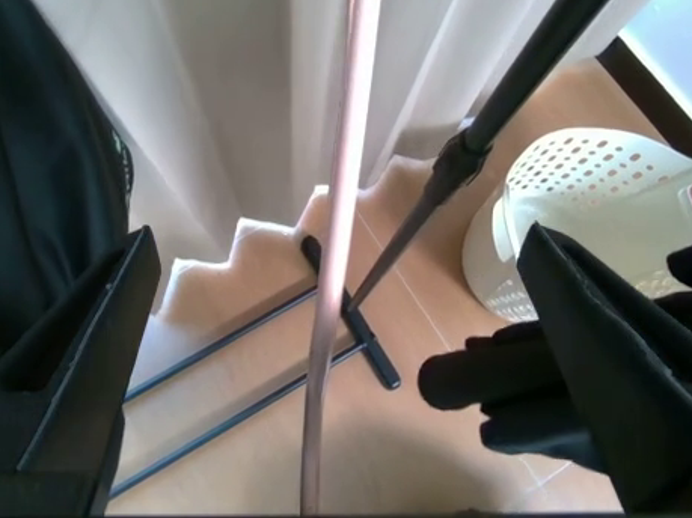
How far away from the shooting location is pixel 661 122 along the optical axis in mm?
1342

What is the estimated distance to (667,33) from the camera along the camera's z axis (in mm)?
1220

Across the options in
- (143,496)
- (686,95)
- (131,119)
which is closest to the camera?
(131,119)

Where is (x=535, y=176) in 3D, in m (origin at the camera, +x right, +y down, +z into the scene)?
(0.425, -0.186, 1.153)

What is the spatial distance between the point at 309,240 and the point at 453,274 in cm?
35.6

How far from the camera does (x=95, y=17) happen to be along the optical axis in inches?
14.79

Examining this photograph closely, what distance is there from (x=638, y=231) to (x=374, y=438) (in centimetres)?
71.9

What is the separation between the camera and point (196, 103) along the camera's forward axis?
2.061 ft

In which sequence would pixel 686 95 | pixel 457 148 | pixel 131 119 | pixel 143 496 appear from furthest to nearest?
1. pixel 686 95
2. pixel 143 496
3. pixel 131 119
4. pixel 457 148

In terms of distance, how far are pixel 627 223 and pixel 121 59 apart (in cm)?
106.6

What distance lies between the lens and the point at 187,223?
80.7 centimetres

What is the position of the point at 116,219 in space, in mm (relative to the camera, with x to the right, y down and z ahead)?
(-185, -32, 383)

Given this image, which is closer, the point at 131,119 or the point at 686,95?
the point at 131,119

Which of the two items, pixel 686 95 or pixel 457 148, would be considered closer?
pixel 457 148

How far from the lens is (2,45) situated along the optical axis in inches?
10.64

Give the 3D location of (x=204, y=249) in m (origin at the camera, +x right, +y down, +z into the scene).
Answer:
(-0.296, -0.021, 1.004)

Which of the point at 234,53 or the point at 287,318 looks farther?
the point at 287,318

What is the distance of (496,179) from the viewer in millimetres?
1288

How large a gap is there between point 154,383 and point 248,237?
0.401 metres

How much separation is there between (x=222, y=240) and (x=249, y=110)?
16.11 inches

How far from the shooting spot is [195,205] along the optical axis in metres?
0.762

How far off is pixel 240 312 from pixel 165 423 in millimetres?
295

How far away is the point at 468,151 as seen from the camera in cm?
35.6
